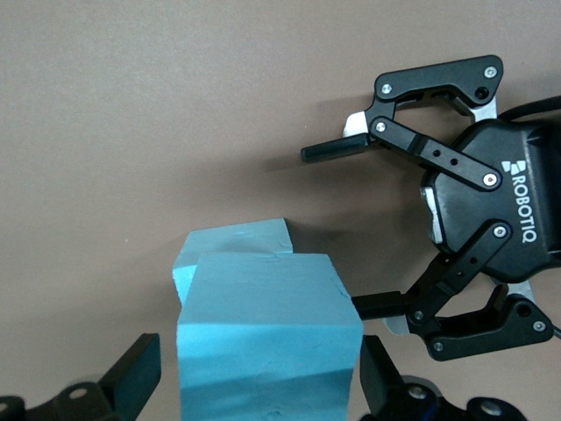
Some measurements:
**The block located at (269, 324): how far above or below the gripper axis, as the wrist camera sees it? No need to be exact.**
Up by 3 cm.

